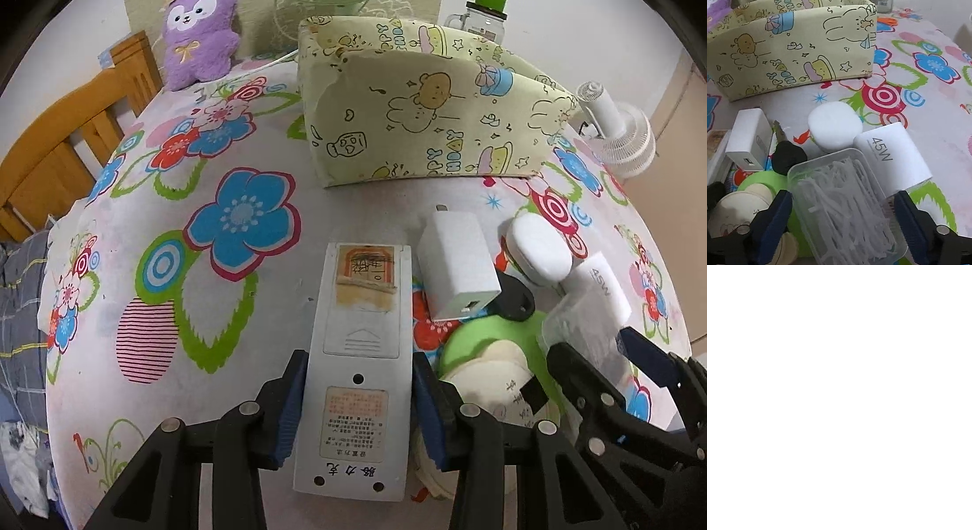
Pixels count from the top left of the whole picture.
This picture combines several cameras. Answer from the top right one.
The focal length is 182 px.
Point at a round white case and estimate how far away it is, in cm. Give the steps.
Location: (833, 125)
Edges: (810, 133), (859, 118)
Size in the image = sqrt((859 - 810)^2 + (133 - 118)^2) = 51 px
Physical size: about 4.6 cm
Depth = focal length * physical size / size in the image = 182 * 4.6 / 51 = 16.4 cm
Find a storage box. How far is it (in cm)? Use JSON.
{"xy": [791, 54], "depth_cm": 16.9}
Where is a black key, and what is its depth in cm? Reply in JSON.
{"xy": [788, 154], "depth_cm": 15.2}
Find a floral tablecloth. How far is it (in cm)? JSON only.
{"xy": [961, 128], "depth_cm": 17.6}
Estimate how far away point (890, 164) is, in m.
0.129
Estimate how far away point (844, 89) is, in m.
0.209
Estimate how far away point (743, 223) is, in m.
0.115
